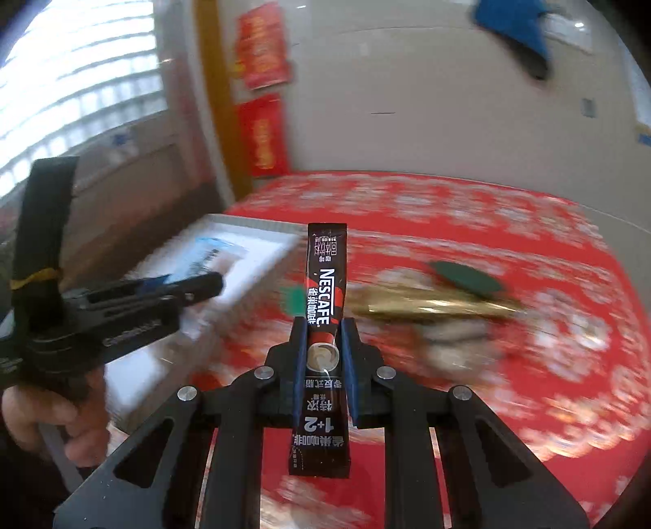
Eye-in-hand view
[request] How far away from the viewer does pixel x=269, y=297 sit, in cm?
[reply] 28.4 cm
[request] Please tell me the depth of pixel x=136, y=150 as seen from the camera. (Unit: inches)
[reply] 17.7 in
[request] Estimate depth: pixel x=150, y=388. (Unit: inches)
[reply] 6.3 in
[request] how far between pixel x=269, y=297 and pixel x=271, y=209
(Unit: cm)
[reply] 26.2 cm
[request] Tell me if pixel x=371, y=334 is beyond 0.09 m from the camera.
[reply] yes
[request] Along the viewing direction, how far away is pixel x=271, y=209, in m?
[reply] 0.493 m
